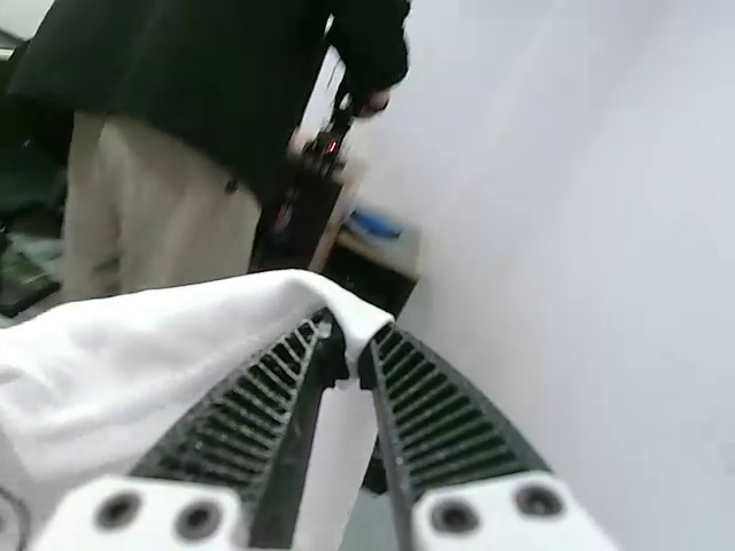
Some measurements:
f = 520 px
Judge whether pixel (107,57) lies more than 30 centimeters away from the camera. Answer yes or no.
Yes.
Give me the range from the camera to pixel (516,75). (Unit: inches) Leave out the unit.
50.4
